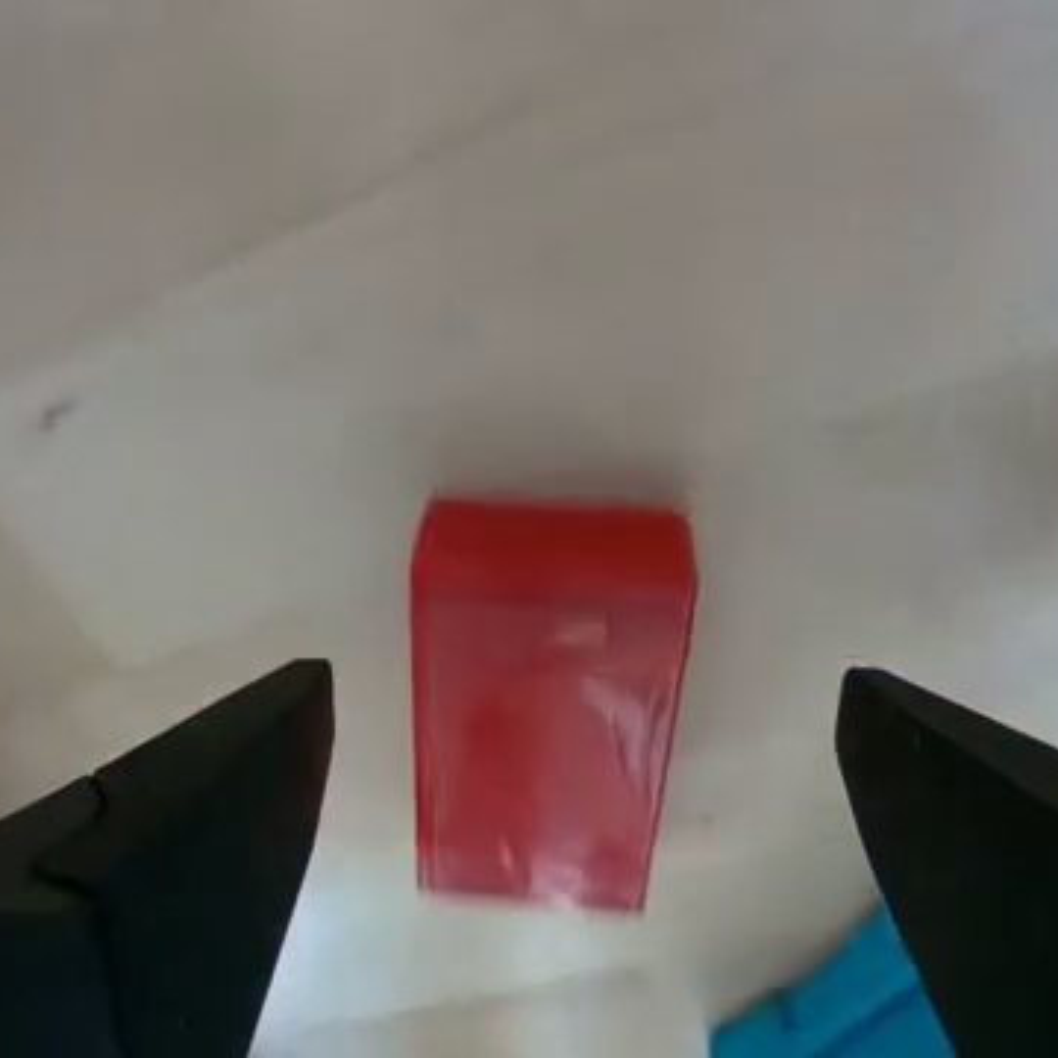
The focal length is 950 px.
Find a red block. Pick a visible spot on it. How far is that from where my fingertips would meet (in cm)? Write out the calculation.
Where the fingertips would meet: pixel (582, 705), depth ≈ 11.0 cm
Red block: pixel (548, 733), depth ≈ 12.0 cm
Forward = object depth − fingertip depth = 12.0 − 11.0 = 1.0 cm
Right of the fingertips ≈ -0.3 cm
Down from the fingertips ≈ 0.5 cm
Distance = √(forward² + right² + down²) = √(1.0² + (-0.3)² + 0.5²) = 1.2 cm
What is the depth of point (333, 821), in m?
0.16
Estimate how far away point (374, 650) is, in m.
0.14
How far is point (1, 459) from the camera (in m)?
0.13
